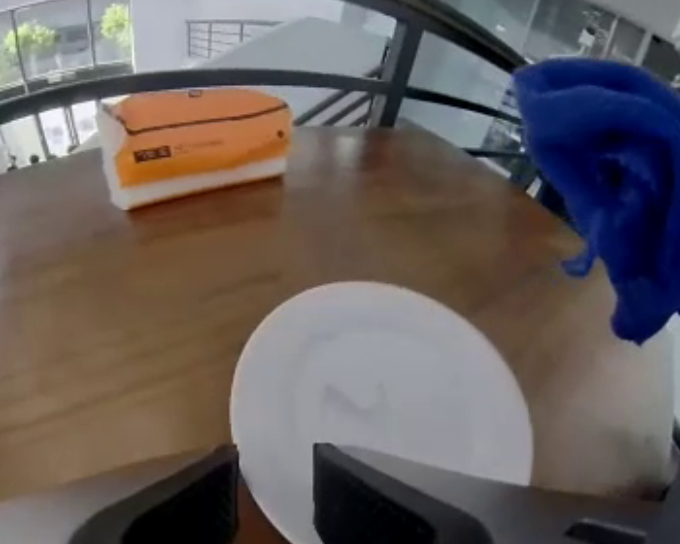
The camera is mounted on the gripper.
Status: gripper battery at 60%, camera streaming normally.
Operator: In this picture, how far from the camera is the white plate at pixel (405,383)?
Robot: 14.3 cm, roughly.
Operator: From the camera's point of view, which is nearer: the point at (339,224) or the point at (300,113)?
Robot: The point at (339,224) is closest.
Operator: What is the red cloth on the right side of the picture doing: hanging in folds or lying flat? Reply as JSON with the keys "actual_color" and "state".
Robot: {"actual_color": "blue", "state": "hanging in folds"}
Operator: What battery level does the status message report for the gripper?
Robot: 60%
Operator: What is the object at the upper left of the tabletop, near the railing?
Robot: It is a packet that looks like a pack of tissues.
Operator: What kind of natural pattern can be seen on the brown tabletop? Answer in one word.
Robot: Woodgrain
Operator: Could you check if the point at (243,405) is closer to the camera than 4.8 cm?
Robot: No.
